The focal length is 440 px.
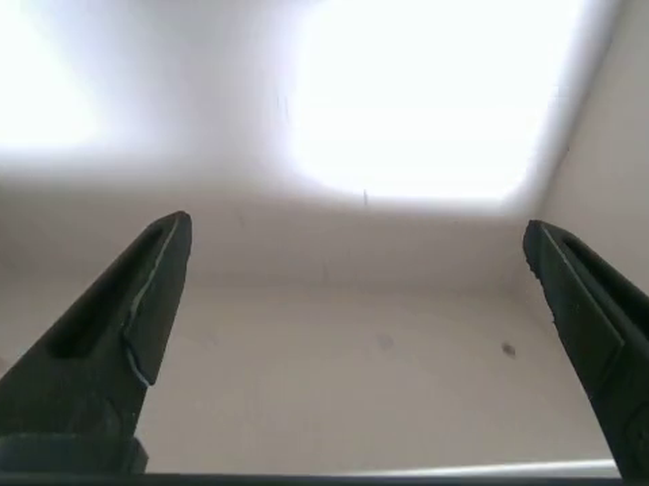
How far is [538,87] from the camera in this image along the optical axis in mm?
245

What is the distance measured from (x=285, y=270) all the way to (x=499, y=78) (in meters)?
0.165

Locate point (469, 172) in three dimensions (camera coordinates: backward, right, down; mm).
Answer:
(-266, 87, -43)

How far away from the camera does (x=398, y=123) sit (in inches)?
9.71

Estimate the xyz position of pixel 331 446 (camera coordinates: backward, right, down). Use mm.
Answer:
(-178, 3, 82)

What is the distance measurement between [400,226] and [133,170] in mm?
158

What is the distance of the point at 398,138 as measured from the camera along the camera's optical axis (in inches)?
9.88

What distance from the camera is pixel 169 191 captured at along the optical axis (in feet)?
0.816

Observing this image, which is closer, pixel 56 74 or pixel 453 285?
pixel 56 74

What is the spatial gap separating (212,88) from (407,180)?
0.120 m

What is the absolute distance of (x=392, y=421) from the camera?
7.58 inches

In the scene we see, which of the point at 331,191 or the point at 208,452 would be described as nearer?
the point at 208,452

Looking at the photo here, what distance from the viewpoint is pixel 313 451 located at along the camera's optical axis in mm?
174

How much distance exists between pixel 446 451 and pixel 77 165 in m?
0.229

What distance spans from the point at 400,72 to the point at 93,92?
0.512 ft

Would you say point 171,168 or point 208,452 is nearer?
point 208,452

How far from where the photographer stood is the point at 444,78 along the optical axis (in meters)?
0.237

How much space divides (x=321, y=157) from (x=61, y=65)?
0.135m

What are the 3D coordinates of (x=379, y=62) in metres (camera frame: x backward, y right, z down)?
(-0.230, 0.029, -0.094)

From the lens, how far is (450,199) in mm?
273

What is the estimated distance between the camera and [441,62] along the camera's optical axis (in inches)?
9.19
